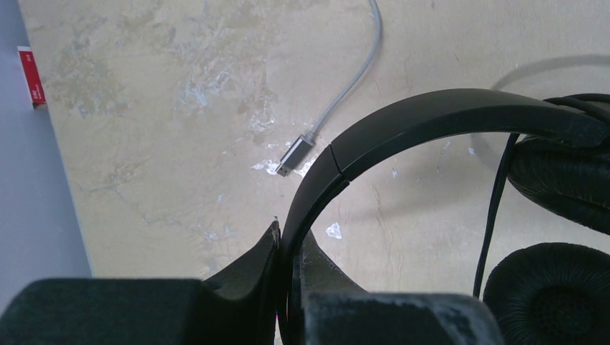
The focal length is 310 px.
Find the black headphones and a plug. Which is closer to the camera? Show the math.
Black headphones: pixel (555, 165), depth ≈ 10.7 cm
Plug: pixel (301, 146), depth ≈ 31.0 cm
Compare the depths: 10.7 < 31.0
Closer to the camera: black headphones
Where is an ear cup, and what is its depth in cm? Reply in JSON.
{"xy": [547, 287], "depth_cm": 14.6}
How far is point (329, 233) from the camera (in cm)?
32.4
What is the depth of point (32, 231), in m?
0.396
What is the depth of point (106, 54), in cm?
36.8
